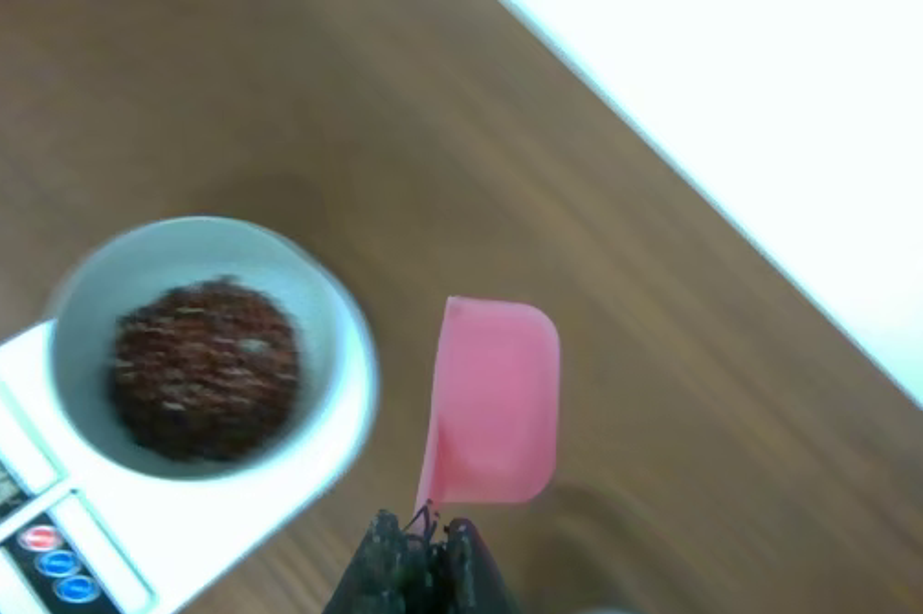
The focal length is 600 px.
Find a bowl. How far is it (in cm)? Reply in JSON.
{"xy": [184, 250], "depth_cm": 28.3}
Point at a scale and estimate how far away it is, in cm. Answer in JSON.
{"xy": [74, 543], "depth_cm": 27.3}
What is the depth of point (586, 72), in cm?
49.1
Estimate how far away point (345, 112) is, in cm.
42.2
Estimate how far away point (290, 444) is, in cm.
27.1
